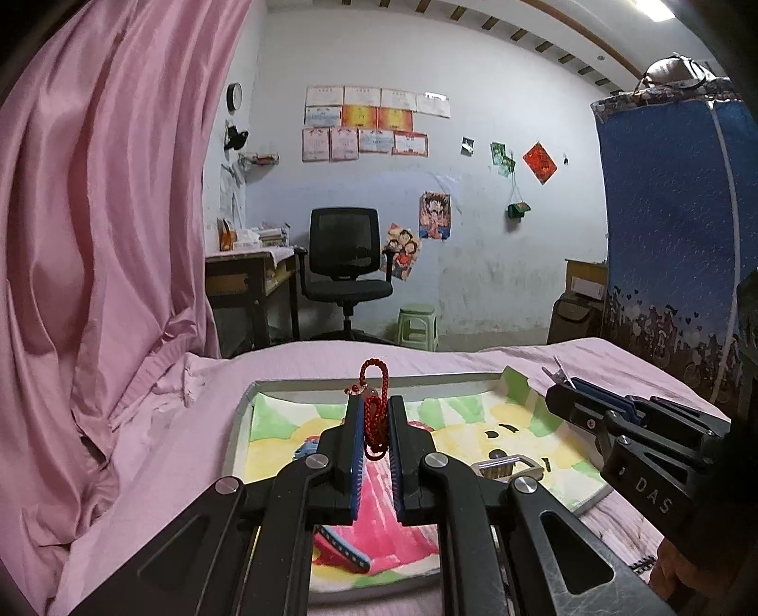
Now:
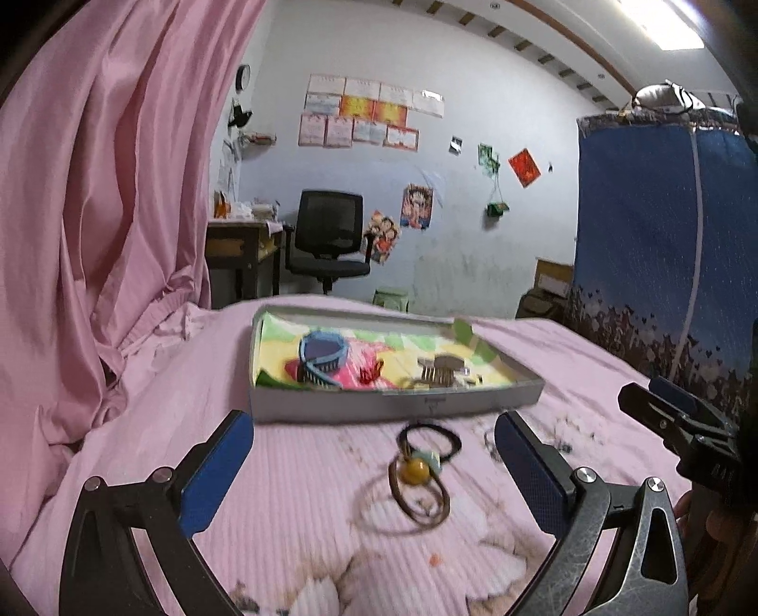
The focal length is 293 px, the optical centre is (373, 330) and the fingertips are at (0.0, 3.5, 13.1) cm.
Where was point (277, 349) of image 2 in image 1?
[272, 452]
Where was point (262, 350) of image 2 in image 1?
[251, 456]
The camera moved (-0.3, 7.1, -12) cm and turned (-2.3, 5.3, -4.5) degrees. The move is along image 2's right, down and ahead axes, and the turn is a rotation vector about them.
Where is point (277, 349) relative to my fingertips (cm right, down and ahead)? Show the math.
In image 1: (272, 452)
Lens distortion: too large to triangulate
Depth by eye ≈ 35.1 cm
Right of the camera ≈ -12.0 cm
Down from the camera ≈ 2.3 cm
From the fingertips = (right, down, depth) − fingertips = (-12.0, 2.3, 35.1) − (0.0, 3.5, 13.1) = (-12.0, -1.2, 22.0) cm
Would the fingertips close on that exact spot? no
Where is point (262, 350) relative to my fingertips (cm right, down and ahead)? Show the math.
In image 1: (251, 456)
Lens distortion: too large to triangulate
Depth by eye ≈ 33.5 cm
Right of the camera ≈ -13.4 cm
Down from the camera ≈ 2.4 cm
From the fingertips = (right, down, depth) − fingertips = (-13.4, 2.4, 33.5) − (0.0, 3.5, 13.1) = (-13.4, -1.1, 20.4) cm
Would the fingertips close on that exact spot? no
